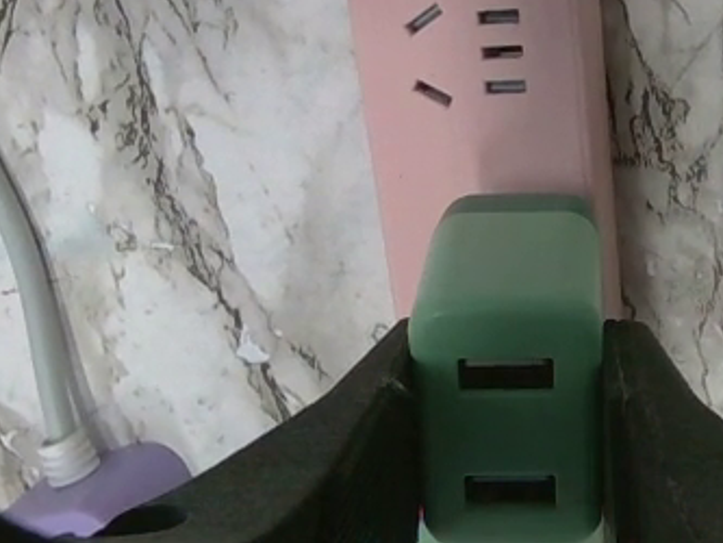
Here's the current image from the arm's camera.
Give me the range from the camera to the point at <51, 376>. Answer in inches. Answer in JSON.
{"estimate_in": 10.6}
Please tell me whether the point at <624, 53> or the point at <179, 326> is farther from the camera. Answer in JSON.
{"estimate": "point at <179, 326>"}
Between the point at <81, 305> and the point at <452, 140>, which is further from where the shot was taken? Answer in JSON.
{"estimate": "point at <81, 305>"}
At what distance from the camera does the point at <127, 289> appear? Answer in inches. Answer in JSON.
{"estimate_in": 10.3}
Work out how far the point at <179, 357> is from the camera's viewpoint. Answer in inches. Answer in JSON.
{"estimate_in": 10.3}
